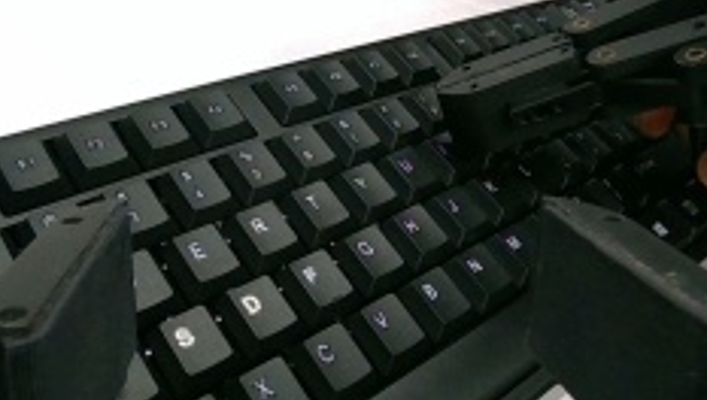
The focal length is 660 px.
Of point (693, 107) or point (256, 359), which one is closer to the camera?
point (256, 359)

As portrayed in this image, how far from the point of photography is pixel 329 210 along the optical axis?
18.4 cm

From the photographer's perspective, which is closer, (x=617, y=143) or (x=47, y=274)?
(x=47, y=274)

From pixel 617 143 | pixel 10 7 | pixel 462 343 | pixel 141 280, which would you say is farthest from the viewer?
pixel 617 143

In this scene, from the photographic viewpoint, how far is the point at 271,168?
18.5cm

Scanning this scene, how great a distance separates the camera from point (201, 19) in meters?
0.254

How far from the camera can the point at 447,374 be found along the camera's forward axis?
0.554ft

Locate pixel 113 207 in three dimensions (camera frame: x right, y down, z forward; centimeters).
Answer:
(-3.7, 0.1, 9.7)

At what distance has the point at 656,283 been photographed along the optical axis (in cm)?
8.0

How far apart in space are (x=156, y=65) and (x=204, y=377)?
0.418 feet

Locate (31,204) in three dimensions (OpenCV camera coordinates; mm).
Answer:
(-79, 1, 154)

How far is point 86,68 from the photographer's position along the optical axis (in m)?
0.215

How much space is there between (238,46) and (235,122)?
71 millimetres

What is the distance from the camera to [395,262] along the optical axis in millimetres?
182

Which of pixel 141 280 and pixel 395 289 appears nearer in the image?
pixel 141 280

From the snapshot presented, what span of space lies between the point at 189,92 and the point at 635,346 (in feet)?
0.486

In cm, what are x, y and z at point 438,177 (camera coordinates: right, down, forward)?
(2.6, -0.7, 21.1)

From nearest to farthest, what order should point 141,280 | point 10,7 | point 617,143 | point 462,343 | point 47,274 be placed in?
point 47,274 < point 141,280 < point 462,343 < point 10,7 < point 617,143

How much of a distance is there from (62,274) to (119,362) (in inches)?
0.98

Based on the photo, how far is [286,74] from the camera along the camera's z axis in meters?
0.213

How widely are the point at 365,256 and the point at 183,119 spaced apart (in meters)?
0.067

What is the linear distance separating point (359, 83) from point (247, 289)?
0.321 ft

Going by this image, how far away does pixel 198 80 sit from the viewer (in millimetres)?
231
